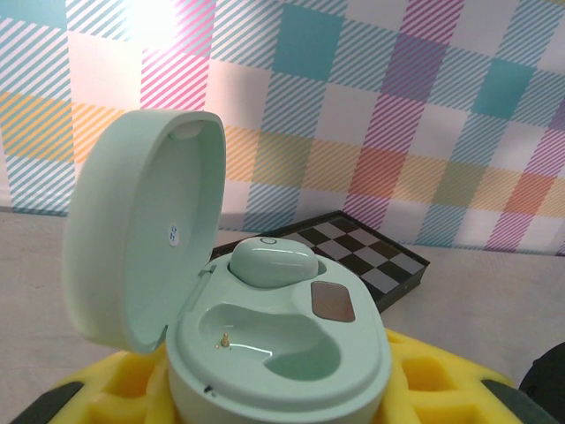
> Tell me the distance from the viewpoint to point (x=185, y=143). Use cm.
7.8 centimetres
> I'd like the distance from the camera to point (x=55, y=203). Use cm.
52.3 centimetres
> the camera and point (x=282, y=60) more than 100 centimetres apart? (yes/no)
No
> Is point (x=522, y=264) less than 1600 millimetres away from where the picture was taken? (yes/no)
Yes
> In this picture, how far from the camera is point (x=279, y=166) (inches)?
22.4 inches
